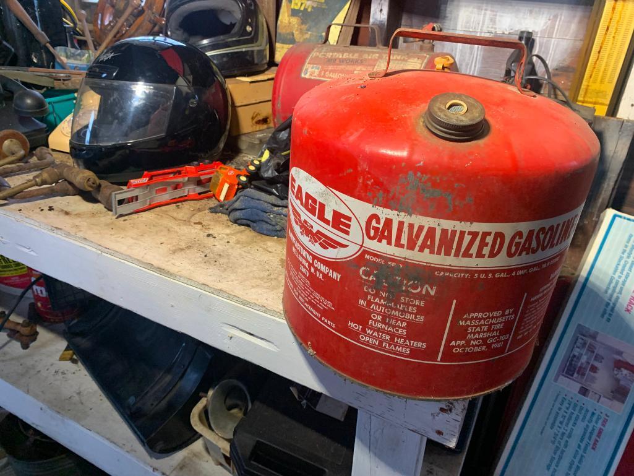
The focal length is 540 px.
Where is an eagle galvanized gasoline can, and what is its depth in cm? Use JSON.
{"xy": [430, 224], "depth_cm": 47.8}
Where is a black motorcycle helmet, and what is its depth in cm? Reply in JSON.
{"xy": [149, 109], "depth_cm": 96.4}
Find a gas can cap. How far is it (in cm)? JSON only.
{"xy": [455, 117], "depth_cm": 46.9}
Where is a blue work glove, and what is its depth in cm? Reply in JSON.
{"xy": [256, 212], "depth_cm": 85.8}
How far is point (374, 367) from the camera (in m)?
0.537
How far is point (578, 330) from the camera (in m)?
0.806
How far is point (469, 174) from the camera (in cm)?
46.4
